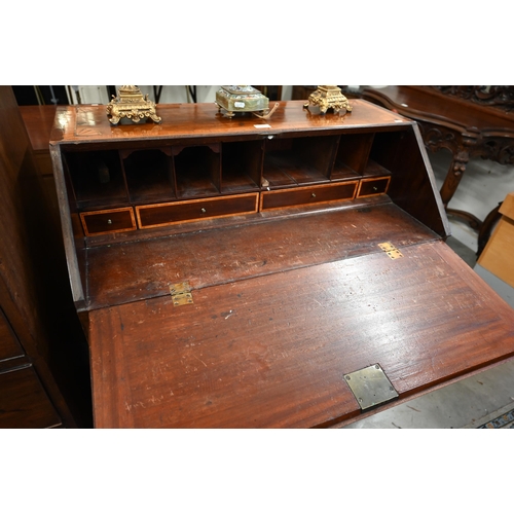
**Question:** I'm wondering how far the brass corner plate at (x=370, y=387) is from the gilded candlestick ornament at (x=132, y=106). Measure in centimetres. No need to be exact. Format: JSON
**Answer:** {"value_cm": 82}

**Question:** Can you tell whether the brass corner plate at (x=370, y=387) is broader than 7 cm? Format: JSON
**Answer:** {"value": true}

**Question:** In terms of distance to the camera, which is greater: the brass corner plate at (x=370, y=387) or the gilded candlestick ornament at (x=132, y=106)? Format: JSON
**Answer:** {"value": "gilded candlestick ornament"}

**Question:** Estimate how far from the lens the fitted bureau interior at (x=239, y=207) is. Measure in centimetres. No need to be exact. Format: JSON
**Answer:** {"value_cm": 121}

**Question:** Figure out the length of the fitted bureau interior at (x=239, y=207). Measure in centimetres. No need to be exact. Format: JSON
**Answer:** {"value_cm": 93}

